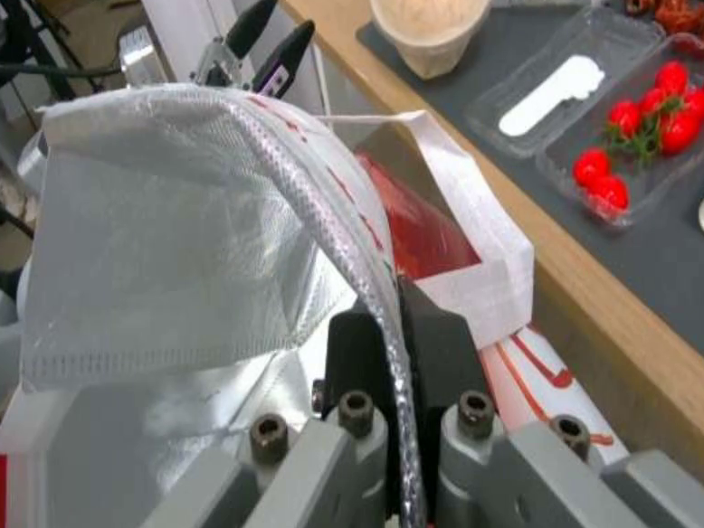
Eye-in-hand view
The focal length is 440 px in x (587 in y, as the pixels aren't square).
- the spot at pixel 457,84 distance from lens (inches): 21
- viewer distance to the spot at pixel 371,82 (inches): 22
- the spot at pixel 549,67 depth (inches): 20
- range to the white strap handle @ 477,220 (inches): 8
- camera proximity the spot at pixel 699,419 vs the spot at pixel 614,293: spot at pixel 699,419
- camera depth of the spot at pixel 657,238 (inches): 14
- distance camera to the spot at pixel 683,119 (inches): 15
